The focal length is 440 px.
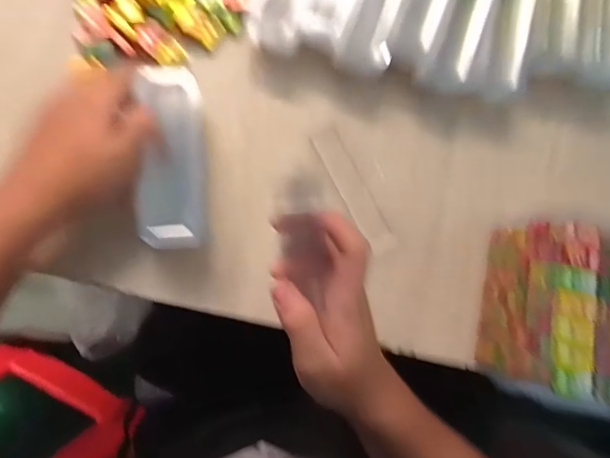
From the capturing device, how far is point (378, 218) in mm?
411

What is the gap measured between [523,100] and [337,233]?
10.81 inches

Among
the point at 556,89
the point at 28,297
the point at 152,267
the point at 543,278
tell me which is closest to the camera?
the point at 543,278

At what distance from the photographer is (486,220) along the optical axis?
1.374 ft

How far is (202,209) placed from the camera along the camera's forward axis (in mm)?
375

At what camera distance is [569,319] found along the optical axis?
0.986 ft

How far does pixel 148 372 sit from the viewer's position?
559mm

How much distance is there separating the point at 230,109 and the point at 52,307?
62.0cm

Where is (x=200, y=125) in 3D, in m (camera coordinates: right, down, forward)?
(-0.088, -0.088, 0.368)

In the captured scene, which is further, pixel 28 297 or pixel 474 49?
pixel 28 297

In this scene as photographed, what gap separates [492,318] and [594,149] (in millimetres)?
216

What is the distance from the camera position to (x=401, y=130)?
1.359 feet

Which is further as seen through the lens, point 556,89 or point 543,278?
point 556,89

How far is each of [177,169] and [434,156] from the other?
23.5 centimetres

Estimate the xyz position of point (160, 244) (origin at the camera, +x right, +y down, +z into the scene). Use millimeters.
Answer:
(-114, 12, 343)

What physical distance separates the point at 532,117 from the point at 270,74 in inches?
10.23

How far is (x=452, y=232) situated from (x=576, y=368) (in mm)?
153

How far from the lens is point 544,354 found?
307 millimetres

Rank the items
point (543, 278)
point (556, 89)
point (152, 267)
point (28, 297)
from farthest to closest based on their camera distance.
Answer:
point (28, 297) → point (556, 89) → point (152, 267) → point (543, 278)

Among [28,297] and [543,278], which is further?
[28,297]

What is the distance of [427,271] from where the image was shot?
0.401 meters

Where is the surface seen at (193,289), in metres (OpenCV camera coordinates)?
(-0.099, 0.053, 0.386)

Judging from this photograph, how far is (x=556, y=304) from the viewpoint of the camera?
302 millimetres
